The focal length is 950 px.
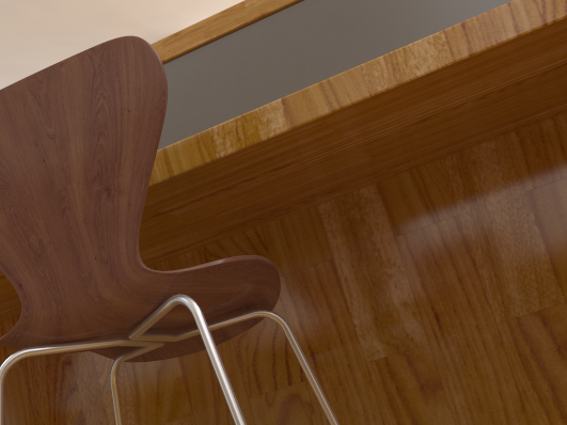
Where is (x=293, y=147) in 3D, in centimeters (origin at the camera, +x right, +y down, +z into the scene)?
(1, -9, 139)

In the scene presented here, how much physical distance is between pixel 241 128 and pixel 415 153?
0.39 m

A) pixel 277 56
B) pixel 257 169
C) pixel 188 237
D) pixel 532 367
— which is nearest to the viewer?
pixel 257 169

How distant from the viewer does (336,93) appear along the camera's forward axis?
4.25 feet

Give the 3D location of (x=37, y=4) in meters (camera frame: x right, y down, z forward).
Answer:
(-1.83, -1.55, 6.91)

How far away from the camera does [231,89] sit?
1.91 meters

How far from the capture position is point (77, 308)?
1.19 meters

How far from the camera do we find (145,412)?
183 cm

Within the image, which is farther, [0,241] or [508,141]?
[508,141]

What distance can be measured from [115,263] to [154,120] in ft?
0.61

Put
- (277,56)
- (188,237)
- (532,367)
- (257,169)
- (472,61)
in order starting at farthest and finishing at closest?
(277,56)
(188,237)
(532,367)
(257,169)
(472,61)

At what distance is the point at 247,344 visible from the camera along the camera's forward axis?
177 centimetres

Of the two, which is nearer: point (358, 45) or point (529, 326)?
point (529, 326)

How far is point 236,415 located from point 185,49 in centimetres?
106

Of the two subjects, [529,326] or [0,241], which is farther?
[529,326]

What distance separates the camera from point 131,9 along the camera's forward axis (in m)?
7.21

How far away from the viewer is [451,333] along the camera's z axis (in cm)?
165

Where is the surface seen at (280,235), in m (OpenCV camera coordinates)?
(-0.01, 0.04, 1.78)

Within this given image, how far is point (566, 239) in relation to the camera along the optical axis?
1603 mm

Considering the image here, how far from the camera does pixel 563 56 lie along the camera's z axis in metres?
1.34

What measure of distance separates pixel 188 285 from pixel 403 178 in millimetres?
649

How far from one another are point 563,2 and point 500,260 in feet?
1.80

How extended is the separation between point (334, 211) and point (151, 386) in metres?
0.49
